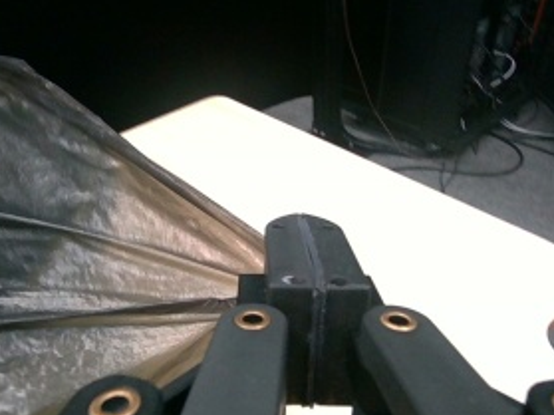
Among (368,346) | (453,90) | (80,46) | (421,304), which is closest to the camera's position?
(368,346)

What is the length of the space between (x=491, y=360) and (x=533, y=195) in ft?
4.675

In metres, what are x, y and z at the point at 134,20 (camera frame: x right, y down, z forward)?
(-0.399, -0.520, 1.192)

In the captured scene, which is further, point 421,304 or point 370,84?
point 370,84

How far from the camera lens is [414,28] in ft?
4.729

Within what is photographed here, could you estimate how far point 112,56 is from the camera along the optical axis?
1.202 metres

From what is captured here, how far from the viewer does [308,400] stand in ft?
0.272

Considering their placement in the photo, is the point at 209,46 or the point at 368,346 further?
the point at 209,46

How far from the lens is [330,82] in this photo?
1580 millimetres

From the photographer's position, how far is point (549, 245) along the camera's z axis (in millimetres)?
380

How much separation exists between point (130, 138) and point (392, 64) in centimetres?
120.8

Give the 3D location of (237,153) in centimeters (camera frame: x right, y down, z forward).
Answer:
(-4.9, -6.5, 52.9)

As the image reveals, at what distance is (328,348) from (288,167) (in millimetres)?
424

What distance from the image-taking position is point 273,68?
1532 mm

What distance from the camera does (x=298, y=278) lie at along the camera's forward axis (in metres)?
0.082

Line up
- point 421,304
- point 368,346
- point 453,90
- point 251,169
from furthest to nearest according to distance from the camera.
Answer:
1. point 453,90
2. point 251,169
3. point 421,304
4. point 368,346

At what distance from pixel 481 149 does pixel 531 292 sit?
5.121 ft

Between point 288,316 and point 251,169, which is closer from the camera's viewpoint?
point 288,316

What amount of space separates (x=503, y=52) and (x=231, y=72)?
102.9cm

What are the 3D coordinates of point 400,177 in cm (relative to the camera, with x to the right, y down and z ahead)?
(13.1, -3.2, 46.9)

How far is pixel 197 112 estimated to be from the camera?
24.84 inches

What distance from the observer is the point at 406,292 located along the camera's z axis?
0.345 metres

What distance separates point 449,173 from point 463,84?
0.323m
